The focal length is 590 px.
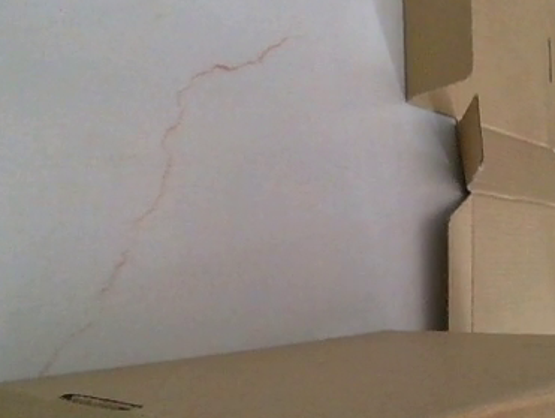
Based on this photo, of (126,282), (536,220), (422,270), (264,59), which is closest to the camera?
(126,282)

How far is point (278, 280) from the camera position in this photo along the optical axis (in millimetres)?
271

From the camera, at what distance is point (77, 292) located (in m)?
0.210

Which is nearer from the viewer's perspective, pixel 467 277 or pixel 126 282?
pixel 126 282

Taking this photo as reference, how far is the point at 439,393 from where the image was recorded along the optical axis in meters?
0.114

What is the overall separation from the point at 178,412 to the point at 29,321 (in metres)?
0.107

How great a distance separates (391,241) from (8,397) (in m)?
0.214

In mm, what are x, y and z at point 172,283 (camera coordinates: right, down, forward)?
(-41, 30, 235)

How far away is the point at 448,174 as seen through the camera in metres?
0.371

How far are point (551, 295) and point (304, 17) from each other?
0.977ft

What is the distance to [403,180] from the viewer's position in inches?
13.37

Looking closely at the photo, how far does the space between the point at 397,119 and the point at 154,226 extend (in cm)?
17.0

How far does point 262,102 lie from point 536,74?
0.958 ft

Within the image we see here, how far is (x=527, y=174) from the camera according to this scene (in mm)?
435

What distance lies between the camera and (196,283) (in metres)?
0.242

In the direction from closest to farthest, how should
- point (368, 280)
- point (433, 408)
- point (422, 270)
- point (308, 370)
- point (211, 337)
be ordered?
point (433, 408) → point (308, 370) → point (211, 337) → point (368, 280) → point (422, 270)

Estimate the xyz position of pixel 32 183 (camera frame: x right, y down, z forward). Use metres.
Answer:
(-0.082, -0.008, 0.204)

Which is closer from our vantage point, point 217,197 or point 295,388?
point 295,388

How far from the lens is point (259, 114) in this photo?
273 millimetres

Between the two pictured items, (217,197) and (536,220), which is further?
(536,220)

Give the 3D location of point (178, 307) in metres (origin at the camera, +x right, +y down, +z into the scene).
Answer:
(-0.039, 0.039, 0.235)

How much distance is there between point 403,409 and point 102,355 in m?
0.143

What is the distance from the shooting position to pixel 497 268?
39.1 centimetres
